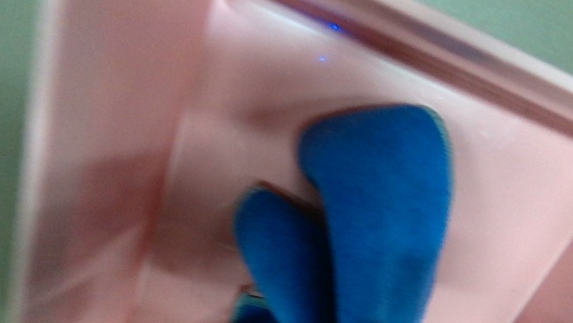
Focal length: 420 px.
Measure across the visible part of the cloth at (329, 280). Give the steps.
Real size ≈ 8.6 cm
Opposite edges: (243, 257), (426, 307)
Apparent size = √((426 - 243)² + (307 - 257)²) = 190 px
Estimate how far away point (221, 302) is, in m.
0.248
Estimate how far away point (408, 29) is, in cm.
13.3
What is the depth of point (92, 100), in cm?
13.1
